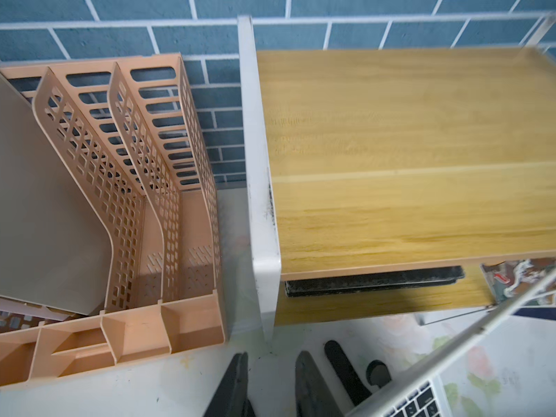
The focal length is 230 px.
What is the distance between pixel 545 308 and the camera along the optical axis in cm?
46.2

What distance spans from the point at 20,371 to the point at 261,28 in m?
0.59

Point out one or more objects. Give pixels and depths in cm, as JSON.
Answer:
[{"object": "file rack", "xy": [147, 162], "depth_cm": 36.1}]

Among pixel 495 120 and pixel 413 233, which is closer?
pixel 413 233

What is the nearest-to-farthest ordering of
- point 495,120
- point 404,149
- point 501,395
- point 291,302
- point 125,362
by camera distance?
point 404,149, point 495,120, point 291,302, point 125,362, point 501,395

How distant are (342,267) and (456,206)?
0.09m

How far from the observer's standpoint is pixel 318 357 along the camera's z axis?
0.39m

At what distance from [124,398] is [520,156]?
54.4 cm

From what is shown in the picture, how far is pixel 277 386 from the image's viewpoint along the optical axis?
1.198 feet

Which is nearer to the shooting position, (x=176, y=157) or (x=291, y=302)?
(x=291, y=302)

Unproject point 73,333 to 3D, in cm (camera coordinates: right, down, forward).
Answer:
(-32.5, 18.5, 35.1)

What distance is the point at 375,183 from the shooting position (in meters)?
0.15

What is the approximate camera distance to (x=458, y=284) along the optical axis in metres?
0.31

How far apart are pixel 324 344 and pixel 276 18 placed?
0.47m

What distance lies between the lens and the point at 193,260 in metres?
0.46

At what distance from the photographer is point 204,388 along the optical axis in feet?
1.17

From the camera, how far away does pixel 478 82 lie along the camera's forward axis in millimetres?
221

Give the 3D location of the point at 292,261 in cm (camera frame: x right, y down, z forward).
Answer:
(0.8, 2.7, 12.4)
